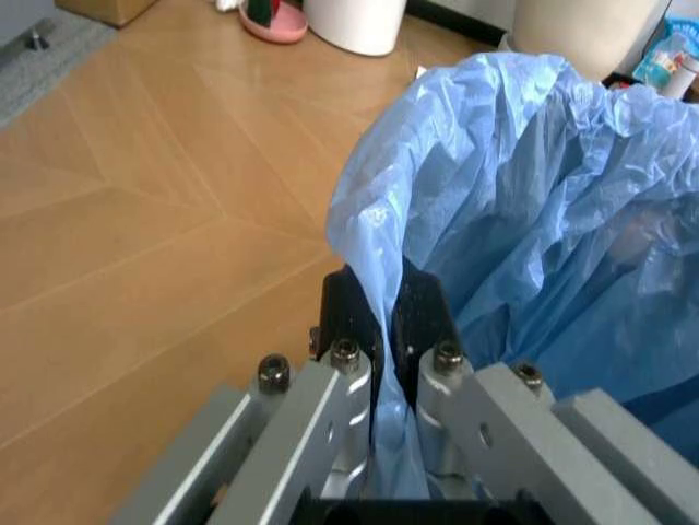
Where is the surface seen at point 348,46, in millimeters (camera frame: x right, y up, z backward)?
(7, 537, -1166)

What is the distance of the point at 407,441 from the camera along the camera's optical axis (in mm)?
100

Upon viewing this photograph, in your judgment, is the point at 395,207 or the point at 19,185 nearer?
the point at 395,207

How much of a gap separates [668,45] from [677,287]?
192.3 cm

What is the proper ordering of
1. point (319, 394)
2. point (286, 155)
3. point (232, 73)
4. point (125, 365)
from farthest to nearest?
1. point (232, 73)
2. point (286, 155)
3. point (125, 365)
4. point (319, 394)

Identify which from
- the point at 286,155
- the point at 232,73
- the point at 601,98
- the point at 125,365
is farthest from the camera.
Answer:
the point at 232,73

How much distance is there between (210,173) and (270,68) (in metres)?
0.405

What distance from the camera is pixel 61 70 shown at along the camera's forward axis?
0.751 meters

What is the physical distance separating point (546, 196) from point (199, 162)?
2.171 feet

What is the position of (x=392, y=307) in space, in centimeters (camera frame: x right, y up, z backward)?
(1.4, -1.1, -11.1)

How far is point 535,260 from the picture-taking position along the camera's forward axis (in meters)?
0.193

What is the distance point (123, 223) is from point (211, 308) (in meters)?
0.196

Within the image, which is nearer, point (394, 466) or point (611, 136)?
point (394, 466)

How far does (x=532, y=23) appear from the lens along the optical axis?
3.898ft

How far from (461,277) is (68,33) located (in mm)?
1055

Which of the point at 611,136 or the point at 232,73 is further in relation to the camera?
the point at 232,73

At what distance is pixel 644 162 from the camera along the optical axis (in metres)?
0.169

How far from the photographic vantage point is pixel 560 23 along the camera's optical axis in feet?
3.674

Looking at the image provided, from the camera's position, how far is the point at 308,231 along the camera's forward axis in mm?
664

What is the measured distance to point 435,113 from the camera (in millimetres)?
135

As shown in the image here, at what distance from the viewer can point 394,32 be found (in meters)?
1.226

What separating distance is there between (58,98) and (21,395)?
0.510 metres

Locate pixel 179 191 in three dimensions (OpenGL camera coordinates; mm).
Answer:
(-306, 96, -641)
